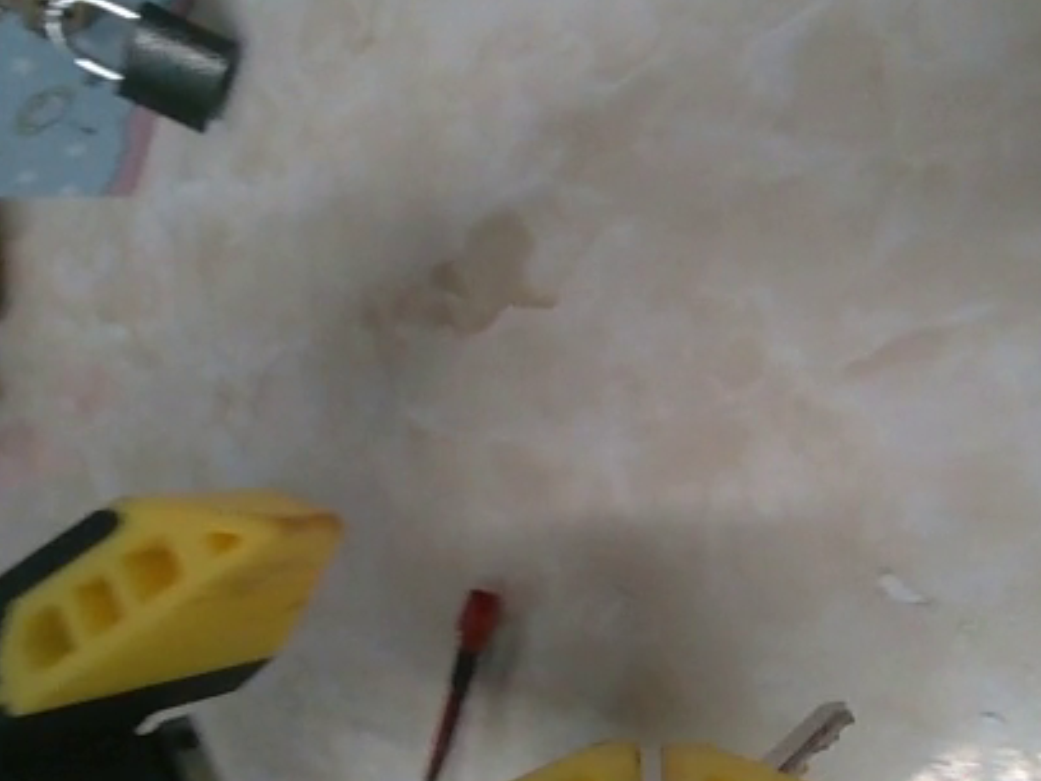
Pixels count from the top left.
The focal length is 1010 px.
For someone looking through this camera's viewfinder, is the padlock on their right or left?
left
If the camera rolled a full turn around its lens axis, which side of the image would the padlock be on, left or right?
left
